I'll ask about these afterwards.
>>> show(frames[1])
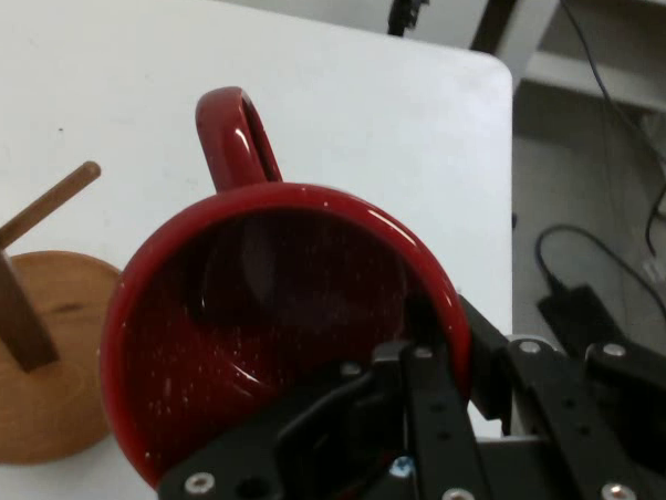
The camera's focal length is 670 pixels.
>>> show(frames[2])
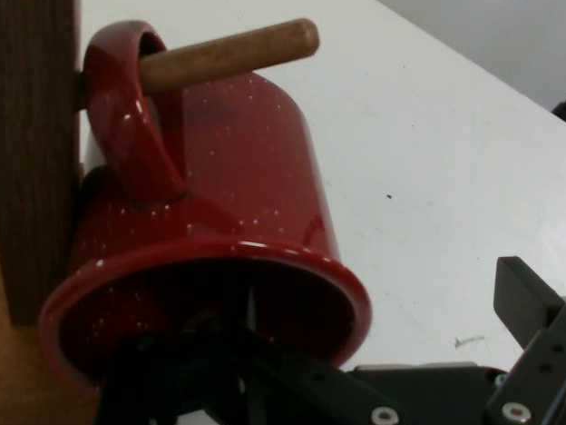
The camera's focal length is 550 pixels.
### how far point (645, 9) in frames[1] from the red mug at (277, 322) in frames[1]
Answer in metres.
1.360 m.

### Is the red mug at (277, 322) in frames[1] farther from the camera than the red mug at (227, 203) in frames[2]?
Yes.

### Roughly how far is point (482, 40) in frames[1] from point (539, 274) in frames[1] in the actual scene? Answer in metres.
0.443 m.

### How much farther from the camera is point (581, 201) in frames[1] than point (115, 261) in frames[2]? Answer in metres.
1.094 m.

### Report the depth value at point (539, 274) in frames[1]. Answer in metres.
1.122 m.

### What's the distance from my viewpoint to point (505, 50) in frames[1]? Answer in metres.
1.131 m.

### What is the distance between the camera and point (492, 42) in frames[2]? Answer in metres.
0.889 m.

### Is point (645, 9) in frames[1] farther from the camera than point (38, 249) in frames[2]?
Yes.

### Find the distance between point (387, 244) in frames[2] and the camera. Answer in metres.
0.331 m.

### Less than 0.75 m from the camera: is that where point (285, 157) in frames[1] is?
Yes.

